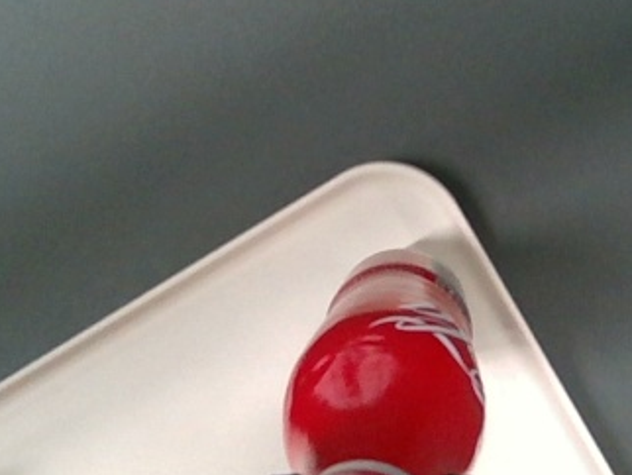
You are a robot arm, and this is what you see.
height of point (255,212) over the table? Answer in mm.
It's 0 millimetres up.
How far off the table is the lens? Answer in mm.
It's 306 millimetres up.
